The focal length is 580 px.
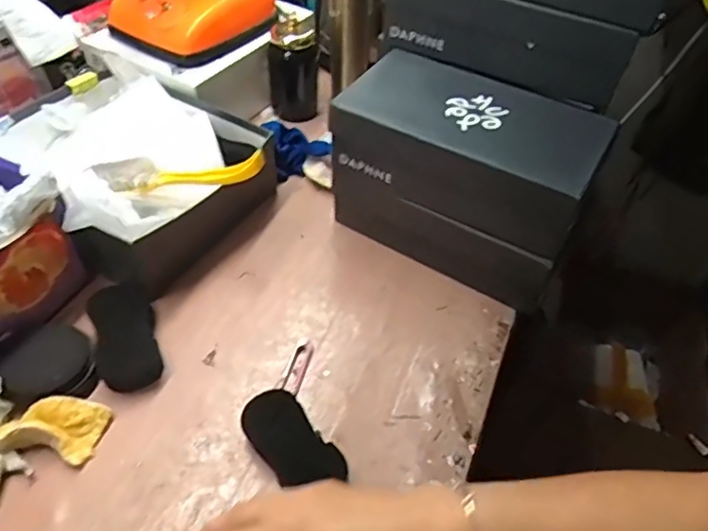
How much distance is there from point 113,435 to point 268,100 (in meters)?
0.580

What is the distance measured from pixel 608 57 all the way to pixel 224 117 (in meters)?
0.478

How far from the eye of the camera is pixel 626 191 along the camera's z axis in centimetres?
115.6

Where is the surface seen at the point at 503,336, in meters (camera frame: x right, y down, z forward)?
(0.175, 0.084, 0.682)

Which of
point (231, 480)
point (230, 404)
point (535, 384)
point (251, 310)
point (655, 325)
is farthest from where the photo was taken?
point (655, 325)

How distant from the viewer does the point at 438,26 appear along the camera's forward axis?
2.319 feet

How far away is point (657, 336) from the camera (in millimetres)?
1168

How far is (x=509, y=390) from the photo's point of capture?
95.7 cm

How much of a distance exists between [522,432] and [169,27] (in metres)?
0.843

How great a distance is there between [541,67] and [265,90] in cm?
45.0

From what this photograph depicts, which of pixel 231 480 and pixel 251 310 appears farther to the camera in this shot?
pixel 251 310

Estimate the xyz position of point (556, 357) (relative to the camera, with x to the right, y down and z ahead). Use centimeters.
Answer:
(34.5, 15.7, 98.6)

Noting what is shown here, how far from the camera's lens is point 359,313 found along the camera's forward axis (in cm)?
71.3

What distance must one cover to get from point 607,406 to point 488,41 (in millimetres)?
626

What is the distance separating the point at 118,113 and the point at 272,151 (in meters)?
0.233

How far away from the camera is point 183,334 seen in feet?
2.214

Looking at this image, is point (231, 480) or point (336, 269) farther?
point (336, 269)

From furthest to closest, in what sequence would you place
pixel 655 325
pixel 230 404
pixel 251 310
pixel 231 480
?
pixel 655 325 > pixel 251 310 > pixel 230 404 > pixel 231 480

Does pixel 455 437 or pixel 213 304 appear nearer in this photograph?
pixel 455 437

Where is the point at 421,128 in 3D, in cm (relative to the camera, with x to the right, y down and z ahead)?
(7.4, -15.0, 64.2)

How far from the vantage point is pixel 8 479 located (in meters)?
0.550

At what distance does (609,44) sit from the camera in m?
0.643

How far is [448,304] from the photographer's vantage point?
71.1 cm
